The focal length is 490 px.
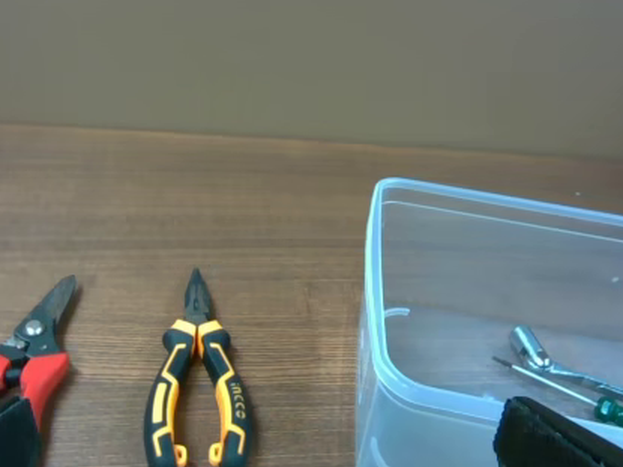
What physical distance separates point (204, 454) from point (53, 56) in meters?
0.480

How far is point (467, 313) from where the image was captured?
0.384 metres

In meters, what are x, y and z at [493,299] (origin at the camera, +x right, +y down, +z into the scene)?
(0.136, 0.050, 0.377)

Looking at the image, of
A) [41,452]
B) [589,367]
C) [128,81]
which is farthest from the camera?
[128,81]

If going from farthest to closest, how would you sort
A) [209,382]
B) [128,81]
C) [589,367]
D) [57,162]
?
1. [128,81]
2. [57,162]
3. [589,367]
4. [209,382]

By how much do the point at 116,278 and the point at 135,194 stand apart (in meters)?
0.128

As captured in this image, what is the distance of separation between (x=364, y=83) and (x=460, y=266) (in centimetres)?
32.2

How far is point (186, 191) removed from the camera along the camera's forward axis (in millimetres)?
482

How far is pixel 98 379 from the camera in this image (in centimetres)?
28.2

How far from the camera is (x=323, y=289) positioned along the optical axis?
386 mm

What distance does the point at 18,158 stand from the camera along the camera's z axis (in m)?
0.489

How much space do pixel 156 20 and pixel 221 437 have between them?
45.1 centimetres

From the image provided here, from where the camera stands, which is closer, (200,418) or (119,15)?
(200,418)

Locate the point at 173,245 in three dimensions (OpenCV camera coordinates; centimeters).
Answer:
(-11.7, 1.0, 40.5)

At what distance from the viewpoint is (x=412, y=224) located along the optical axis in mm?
343

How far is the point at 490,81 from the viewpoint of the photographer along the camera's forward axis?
631mm

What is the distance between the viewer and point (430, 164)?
616 millimetres

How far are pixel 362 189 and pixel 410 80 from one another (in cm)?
17.2

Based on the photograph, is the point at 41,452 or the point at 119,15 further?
the point at 119,15

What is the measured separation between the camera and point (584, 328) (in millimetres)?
383

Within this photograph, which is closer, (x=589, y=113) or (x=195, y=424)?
(x=195, y=424)

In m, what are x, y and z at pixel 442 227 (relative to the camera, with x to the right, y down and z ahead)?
(0.089, -0.004, 0.344)

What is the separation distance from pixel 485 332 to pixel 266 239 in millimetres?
192
